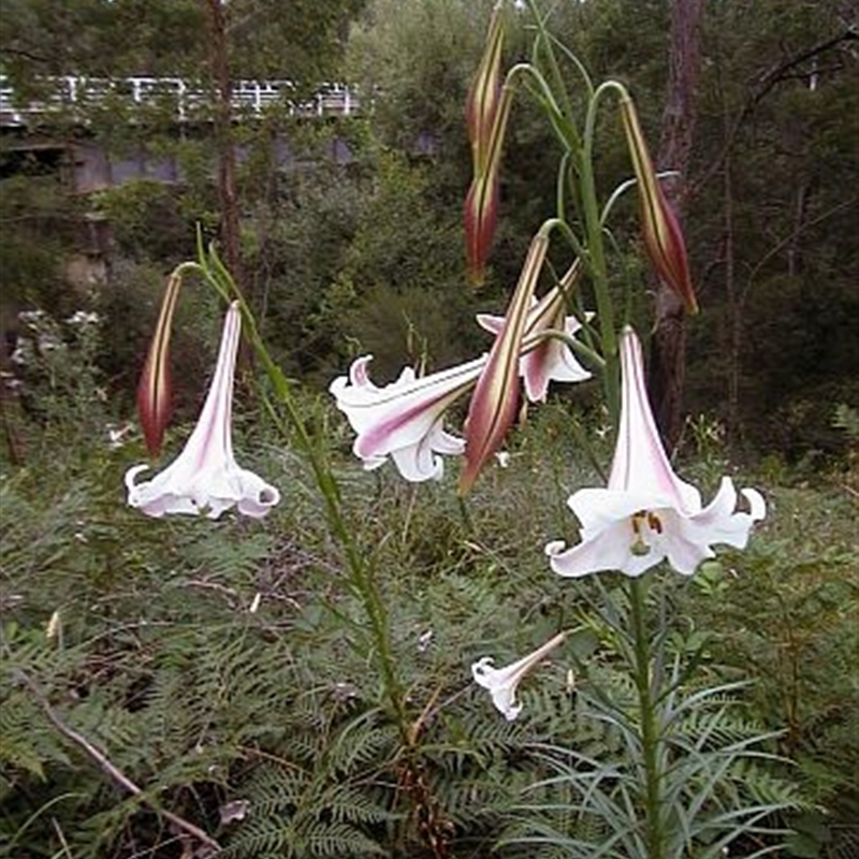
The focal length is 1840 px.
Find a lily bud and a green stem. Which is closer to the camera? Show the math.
Lily bud: pixel (500, 373), depth ≈ 105.9 cm
Green stem: pixel (326, 492), depth ≈ 133.1 cm
Compare the depths: 105.9 < 133.1
Closer: lily bud
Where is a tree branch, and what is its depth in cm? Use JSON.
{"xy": [112, 767], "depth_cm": 147.0}
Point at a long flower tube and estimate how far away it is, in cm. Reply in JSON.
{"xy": [434, 393], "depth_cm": 113.2}
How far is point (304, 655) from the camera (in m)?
1.606
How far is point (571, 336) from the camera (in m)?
1.173
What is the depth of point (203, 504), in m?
1.215
